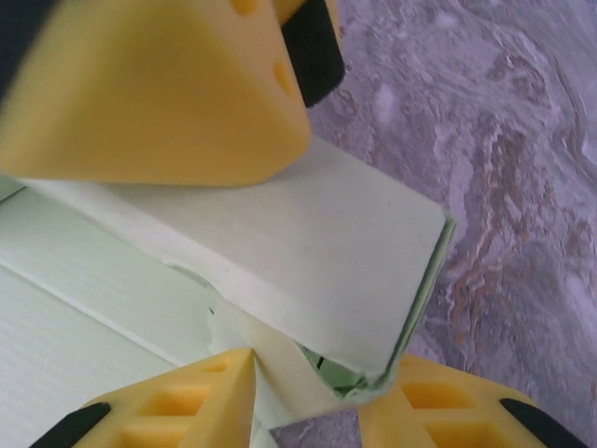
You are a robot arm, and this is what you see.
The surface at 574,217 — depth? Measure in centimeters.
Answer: approximately 21.6 cm
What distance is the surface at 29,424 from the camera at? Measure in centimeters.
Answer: approximately 12.5 cm
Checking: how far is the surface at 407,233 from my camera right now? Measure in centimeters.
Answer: approximately 6.7 cm
